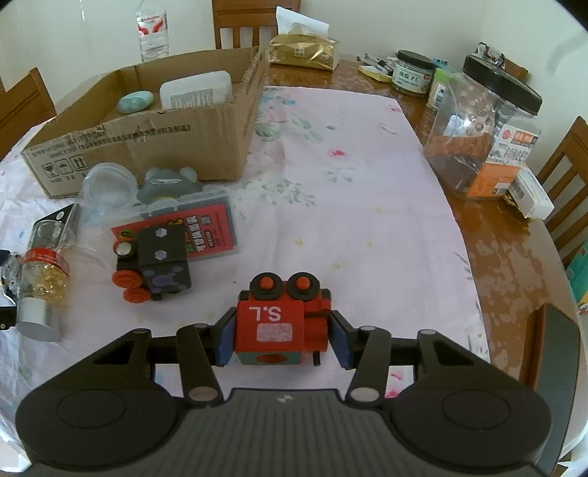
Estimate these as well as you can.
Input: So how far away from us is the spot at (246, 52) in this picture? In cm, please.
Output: 32.4 cm
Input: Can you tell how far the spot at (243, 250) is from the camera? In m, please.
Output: 0.198 m
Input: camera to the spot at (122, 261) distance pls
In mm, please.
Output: 137 mm
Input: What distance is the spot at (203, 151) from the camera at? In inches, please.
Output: 8.1 in
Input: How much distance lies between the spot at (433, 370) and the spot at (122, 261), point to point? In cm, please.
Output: 15.5 cm
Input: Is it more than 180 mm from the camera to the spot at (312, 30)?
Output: yes
